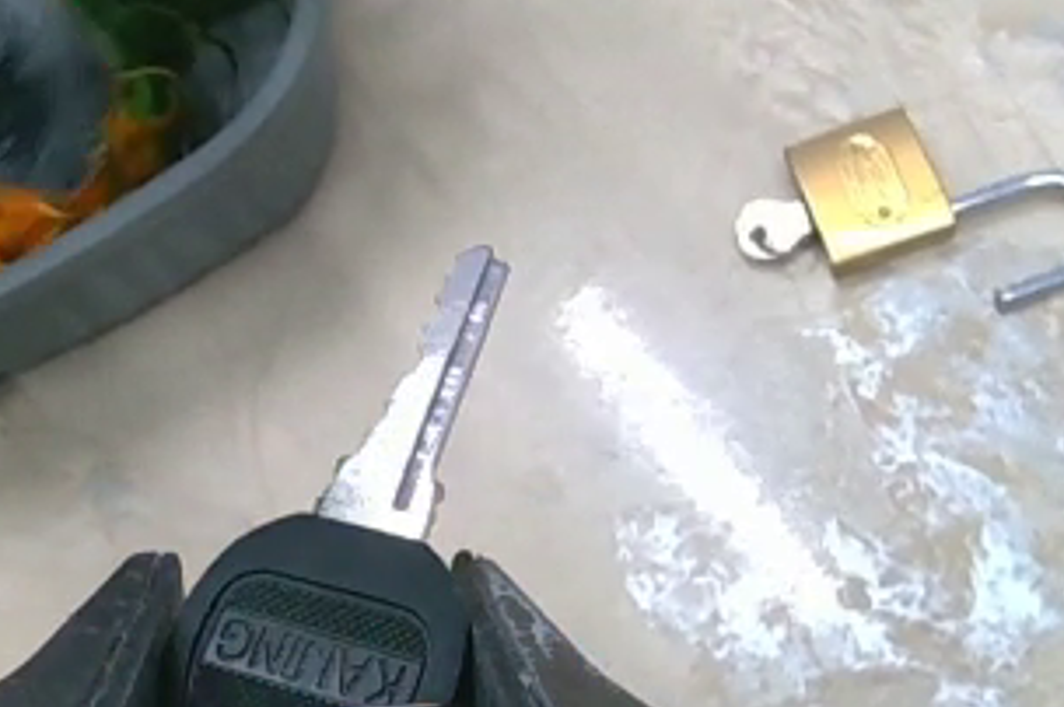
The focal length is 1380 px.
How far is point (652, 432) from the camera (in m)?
0.353
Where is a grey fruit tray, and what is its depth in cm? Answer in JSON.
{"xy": [239, 187], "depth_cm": 37.7}
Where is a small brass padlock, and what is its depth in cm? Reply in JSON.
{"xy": [876, 204], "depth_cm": 34.4}
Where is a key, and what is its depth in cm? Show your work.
Pixel: (316, 677)
Edges: (223, 556), (458, 595)
Size in pixels = √((458 - 223)² + (595 - 556)²) = 238 px
Actual size ≈ 2.1 cm
Distance from the camera = focal length · actual size / size in pixels = 1380 · 2.1 / 238 = 12.2 cm
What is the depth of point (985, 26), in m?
0.363
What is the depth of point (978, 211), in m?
0.343
